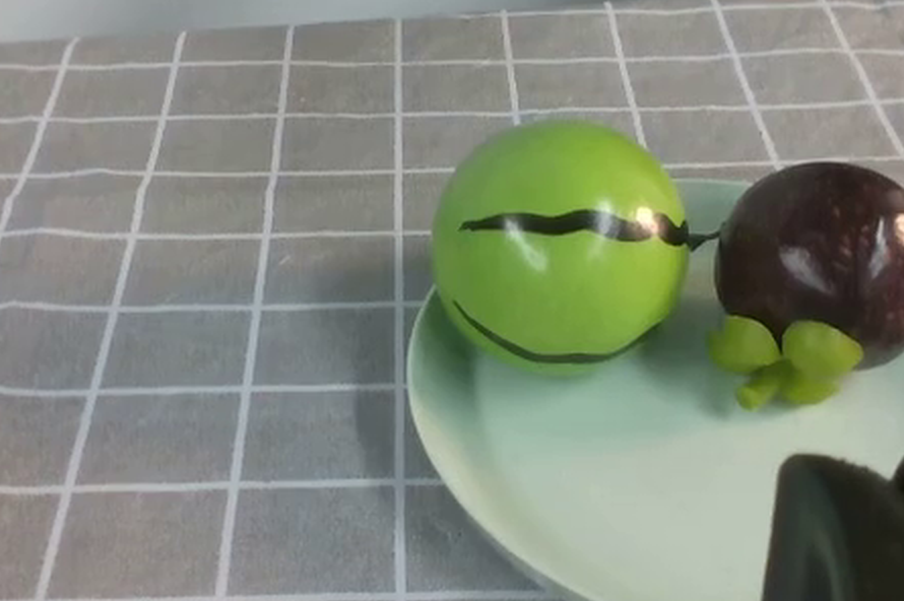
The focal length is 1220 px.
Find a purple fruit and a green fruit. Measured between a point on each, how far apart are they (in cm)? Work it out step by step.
Purple fruit: at (833, 269), depth: about 35.6 cm
Green fruit: at (555, 273), depth: about 35.8 cm
Difference across the image: about 8.0 cm
Depth difference = 35.8 - 35.6 = 0.2 cm
Straight-line distance = sqrt(difference across the image^2 + depth difference^2) = sqrt(8.0^2 + 0.2^2) = 8.0 cm
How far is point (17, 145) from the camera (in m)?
0.52
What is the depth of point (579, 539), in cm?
35.1
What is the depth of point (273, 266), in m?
0.45
